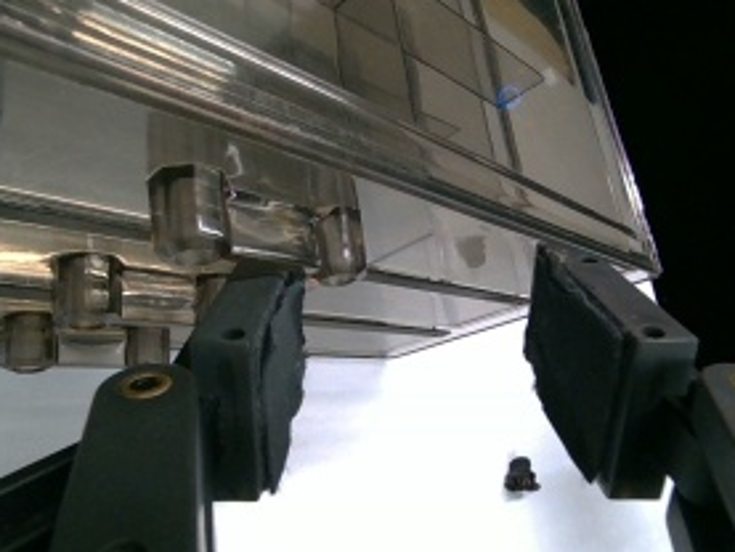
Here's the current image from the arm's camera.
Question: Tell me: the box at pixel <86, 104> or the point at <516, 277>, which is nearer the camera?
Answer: The box at pixel <86, 104> is closer.

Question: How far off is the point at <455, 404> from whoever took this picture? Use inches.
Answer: Depth: 9.6 in.

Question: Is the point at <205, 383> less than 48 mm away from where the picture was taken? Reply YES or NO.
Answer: NO

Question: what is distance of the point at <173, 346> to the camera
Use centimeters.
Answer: That's 14.0 cm.

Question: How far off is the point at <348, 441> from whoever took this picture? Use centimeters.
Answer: About 19.6 cm from the camera.

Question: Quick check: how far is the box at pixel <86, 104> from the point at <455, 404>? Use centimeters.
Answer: Best guess: 20.7 cm.

